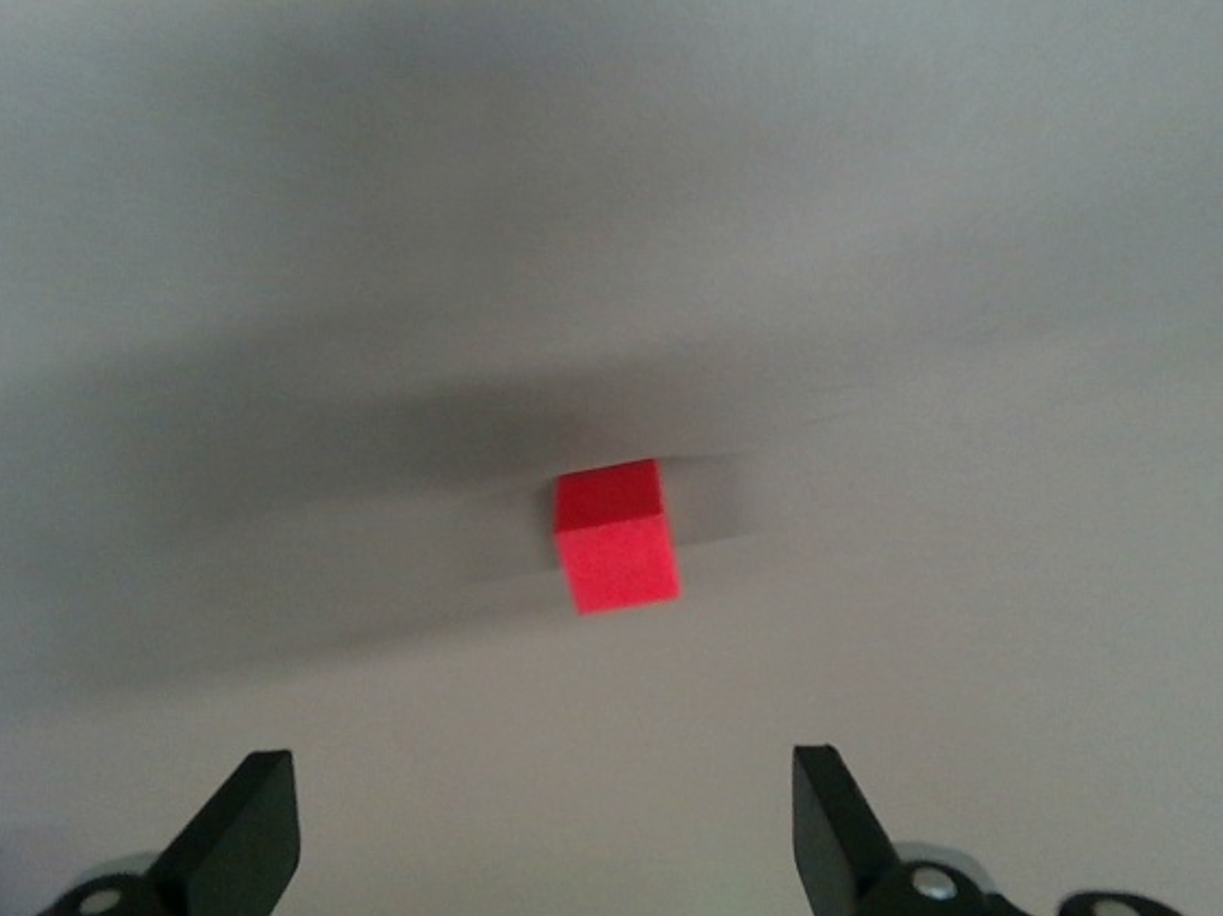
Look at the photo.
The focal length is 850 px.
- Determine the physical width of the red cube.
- The physical width of the red cube comes out to 3.6 cm.
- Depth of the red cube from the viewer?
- In camera coordinates, the red cube has a depth of 26.6 cm.
